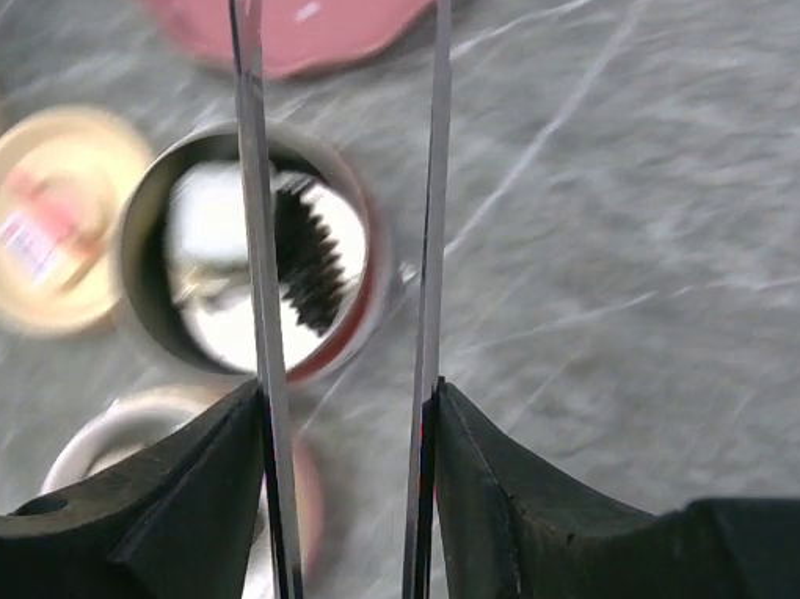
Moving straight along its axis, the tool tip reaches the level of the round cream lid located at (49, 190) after 16.9 centimetres.
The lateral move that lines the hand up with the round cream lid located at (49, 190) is 16.0 centimetres left.
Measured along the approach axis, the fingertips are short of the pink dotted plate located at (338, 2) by 23.5 centimetres.
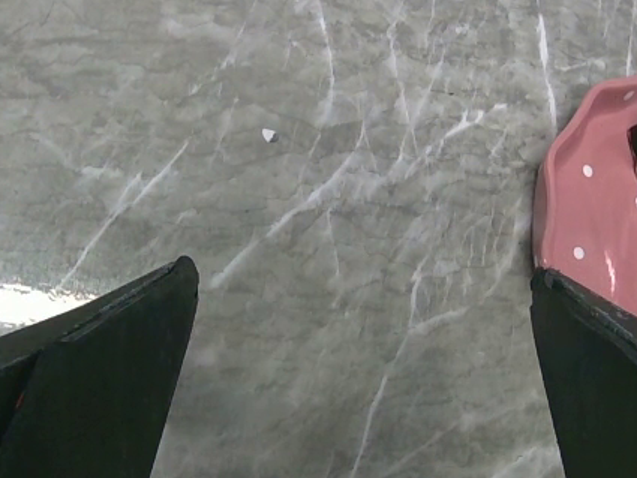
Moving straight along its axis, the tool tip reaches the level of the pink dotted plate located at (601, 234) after 9.4 centimetres.
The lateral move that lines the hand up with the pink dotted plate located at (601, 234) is 11.2 centimetres right.
